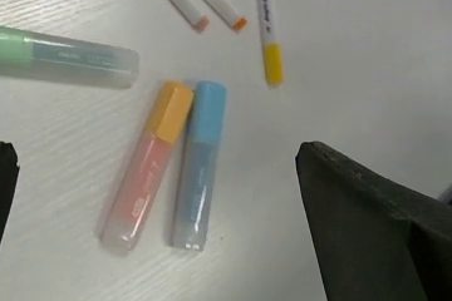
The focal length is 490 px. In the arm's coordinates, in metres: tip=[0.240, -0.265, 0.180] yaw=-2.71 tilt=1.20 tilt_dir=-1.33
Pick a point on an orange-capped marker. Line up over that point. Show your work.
Orange-capped marker: at (148, 163)
Spot straight below the gripper: (39, 192)
Error right in the image ≈ 0.068 m
Error up in the image ≈ 0.021 m
Image right, in the arm's axes = (cos(yaw), sin(yaw)) = (cos(-2.71), sin(-2.71)) = (-0.908, -0.418)
Image up, in the arm's axes = (-sin(yaw), cos(yaw)) = (0.418, -0.908)
Move = error right * image right + error up * image up = 0.068 * (-0.908, -0.418) + 0.021 * (0.418, -0.908) = (-0.053, -0.047) m
New position = tip + move = (0.240, -0.265) + (-0.053, -0.047) = (0.187, -0.312) m
Distance to move = sqrt((-0.053)^2 + (-0.047)^2) = 0.071 m
Lined up already (within 0.02 m)? 0.071 >= 0.02, so no
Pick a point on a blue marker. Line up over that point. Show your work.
Blue marker: at (200, 163)
Spot straight below the gripper: (39, 192)
Error right in the image ≈ 0.106 m
Error up in the image ≈ 0.023 m
Image right, in the arm's axes = (cos(yaw), sin(yaw)) = (cos(-2.71), sin(-2.71)) = (-0.908, -0.418)
Image up, in the arm's axes = (-sin(yaw), cos(yaw)) = (0.418, -0.908)
Move = error right * image right + error up * image up = 0.106 * (-0.908, -0.418) + 0.023 * (0.418, -0.908) = (-0.087, -0.065) m
New position = tip + move = (0.240, -0.265) + (-0.087, -0.065) = (0.153, -0.330) m
Distance to move = sqrt((-0.087)^2 + (-0.065)^2) = 0.109 m
Lined up already (within 0.02 m)? 0.109 >= 0.02, so no
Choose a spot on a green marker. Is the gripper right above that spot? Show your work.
Green marker: at (43, 53)
Spot straight below the gripper: (39, 192)
Error right in the image ≈ -0.007 m
Error up in the image ≈ 0.083 m
Image right, in the arm's axes = (cos(yaw), sin(yaw)) = (cos(-2.71), sin(-2.71)) = (-0.908, -0.418)
Image up, in the arm's axes = (-sin(yaw), cos(yaw)) = (0.418, -0.908)
Move = error right * image right + error up * image up = -0.007 * (-0.908, -0.418) + 0.083 * (0.418, -0.908) = (0.041, -0.072) m
New position = tip + move = (0.240, -0.265) + (0.041, -0.072) = (0.281, -0.337) m
Distance to move = sqrt(0.041^2 + (-0.072)^2) = 0.083 m
Lined up (within 0.02 m)? 0.083 >= 0.02, so no
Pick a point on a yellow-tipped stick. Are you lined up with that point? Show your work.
Yellow-tipped stick: at (266, 11)
Spot straight below the gripper: (39, 192)
Error right in the image ≈ 0.170 m
Error up in the image ≈ 0.150 m
Image right, in the arm's axes = (cos(yaw), sin(yaw)) = (cos(-2.71), sin(-2.71)) = (-0.908, -0.418)
Image up, in the arm's axes = (-sin(yaw), cos(yaw)) = (0.418, -0.908)
Move = error right * image right + error up * image up = 0.170 * (-0.908, -0.418) + 0.150 * (0.418, -0.908) = (-0.092, -0.207) m
New position = tip + move = (0.240, -0.265) + (-0.092, -0.207) = (0.148, -0.472) m
Distance to move = sqrt((-0.092)^2 + (-0.207)^2) = 0.227 m
Lined up (within 0.02 m)? 0.227 >= 0.02, so no
